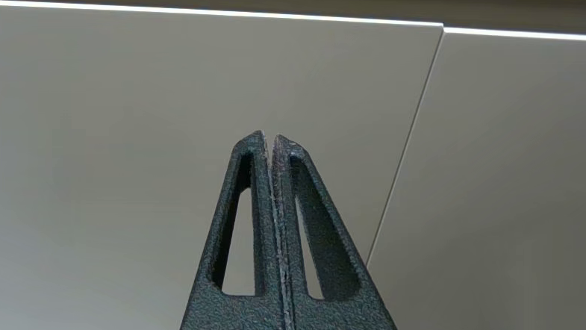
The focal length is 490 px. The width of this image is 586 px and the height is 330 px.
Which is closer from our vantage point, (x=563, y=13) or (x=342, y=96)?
(x=563, y=13)

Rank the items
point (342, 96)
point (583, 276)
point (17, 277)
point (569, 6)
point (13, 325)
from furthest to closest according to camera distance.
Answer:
point (13, 325) > point (17, 277) > point (583, 276) > point (342, 96) > point (569, 6)

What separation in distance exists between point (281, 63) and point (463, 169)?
0.160 m

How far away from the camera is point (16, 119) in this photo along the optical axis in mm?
376

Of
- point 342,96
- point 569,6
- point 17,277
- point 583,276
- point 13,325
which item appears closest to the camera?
point 569,6

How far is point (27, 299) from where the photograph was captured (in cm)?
62.8

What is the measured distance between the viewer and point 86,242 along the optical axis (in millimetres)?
506

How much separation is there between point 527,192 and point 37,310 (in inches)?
24.67

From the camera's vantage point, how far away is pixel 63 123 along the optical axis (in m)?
0.375

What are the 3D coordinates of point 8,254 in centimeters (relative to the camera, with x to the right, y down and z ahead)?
(-34.2, 10.8, 54.3)

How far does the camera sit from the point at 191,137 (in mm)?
375

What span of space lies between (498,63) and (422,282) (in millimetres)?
255

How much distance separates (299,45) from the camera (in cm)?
31.0

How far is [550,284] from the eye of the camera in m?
0.473

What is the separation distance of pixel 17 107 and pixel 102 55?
103 millimetres

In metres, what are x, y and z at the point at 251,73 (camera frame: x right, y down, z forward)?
(-0.029, -0.062, 0.327)

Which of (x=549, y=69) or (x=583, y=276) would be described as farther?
(x=583, y=276)

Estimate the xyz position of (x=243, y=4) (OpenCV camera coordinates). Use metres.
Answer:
(-0.031, -0.099, 0.296)

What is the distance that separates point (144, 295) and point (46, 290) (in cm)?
14.3

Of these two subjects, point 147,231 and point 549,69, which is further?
point 147,231

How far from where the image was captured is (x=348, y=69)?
319 mm

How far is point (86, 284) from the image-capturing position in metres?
0.579

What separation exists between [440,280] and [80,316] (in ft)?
1.555
